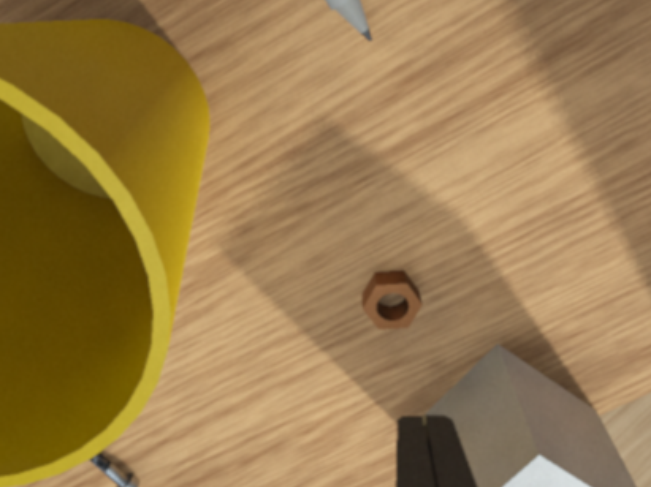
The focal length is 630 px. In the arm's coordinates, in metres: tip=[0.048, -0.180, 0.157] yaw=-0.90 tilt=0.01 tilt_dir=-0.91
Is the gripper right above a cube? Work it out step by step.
Cube: pixel (544, 467)
Spot straight below the gripper: (382, 184)
Error right in the image ~ 0.049 m
Error up in the image ~ -0.075 m
Image right, in the arm's axes = (cos(yaw), sin(yaw)) = (cos(-0.90), sin(-0.90)) = (0.622, -0.783)
Image up, in the arm's axes = (-sin(yaw), cos(yaw)) = (0.783, 0.622)
Move = error right * image right + error up * image up = 0.049 * (0.622, -0.783) + (-0.075) * (0.783, 0.622) = (-0.028, -0.085) m
New position = tip + move = (0.048, -0.180) + (-0.028, -0.085) = (0.020, -0.265) m
Distance to move = sqrt((-0.028)**2 + (-0.085)**2) = 0.089 m
Lined up (within 0.02 m)? 0.089 >= 0.02, so no
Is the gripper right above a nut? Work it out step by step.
Nut: pixel (392, 312)
Spot straight below the gripper: (382, 184)
Error right in the image ~ 0.004 m
Error up in the image ~ -0.051 m
Image right, in the arm's axes = (cos(yaw), sin(yaw)) = (cos(-0.90), sin(-0.90)) = (0.622, -0.783)
Image up, in the arm's axes = (-sin(yaw), cos(yaw)) = (0.783, 0.622)
Move = error right * image right + error up * image up = 0.004 * (0.622, -0.783) + (-0.051) * (0.783, 0.622) = (-0.037, -0.035) m
New position = tip + move = (0.048, -0.180) + (-0.037, -0.035) = (0.011, -0.215) m
Distance to move = sqrt((-0.037)**2 + (-0.035)**2) = 0.051 m
Lined up (within 0.02 m)? 0.051 >= 0.02, so no
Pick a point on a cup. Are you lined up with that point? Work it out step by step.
Cup: pixel (11, 244)
Spot straight below the gripper: (382, 184)
Error right in the image ~ -0.112 m
Error up in the image ~ -0.001 m
Image right, in the arm's axes = (cos(yaw), sin(yaw)) = (cos(-0.90), sin(-0.90)) = (0.622, -0.783)
Image up, in the arm's axes = (-sin(yaw), cos(yaw)) = (0.783, 0.622)
Move = error right * image right + error up * image up = -0.112 * (0.622, -0.783) + (-0.001) * (0.783, 0.622) = (-0.070, 0.087) m
New position = tip + move = (0.048, -0.180) + (-0.070, 0.087) = (-0.022, -0.093) m
Distance to move = sqrt((-0.070)**2 + 0.087**2) = 0.112 m
Lined up (within 0.02 m)? 0.112 >= 0.02, so no
